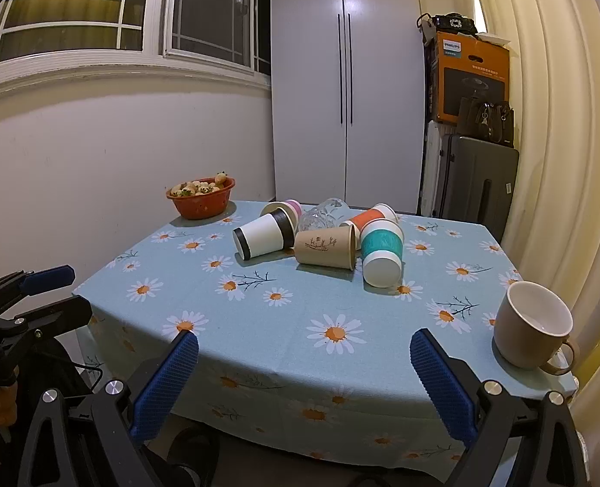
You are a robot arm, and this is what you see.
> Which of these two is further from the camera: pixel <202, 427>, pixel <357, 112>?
Pixel <357, 112> is farther.
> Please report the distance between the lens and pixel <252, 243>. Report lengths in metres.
Depth: 0.424 m.
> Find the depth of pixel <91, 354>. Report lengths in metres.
Maybe 0.358 m.
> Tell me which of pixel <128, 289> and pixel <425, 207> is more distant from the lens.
Pixel <425, 207> is more distant.
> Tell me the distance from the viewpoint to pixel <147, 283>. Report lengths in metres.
Somewhere near 0.386 m.
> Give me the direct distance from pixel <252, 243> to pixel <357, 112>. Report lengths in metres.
Estimated: 1.459 m.
